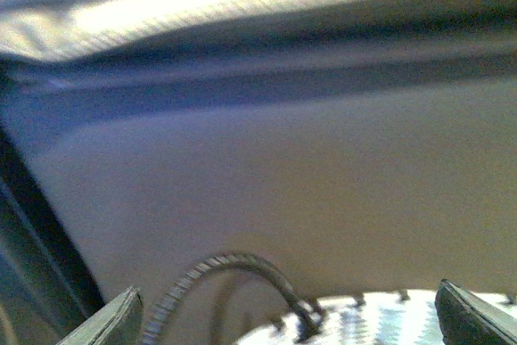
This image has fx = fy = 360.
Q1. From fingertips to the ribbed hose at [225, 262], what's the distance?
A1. Estimated at 0.132 metres.

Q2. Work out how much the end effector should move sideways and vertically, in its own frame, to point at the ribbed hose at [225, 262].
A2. The gripper should go 0.025 metres left and 0.074 metres down.

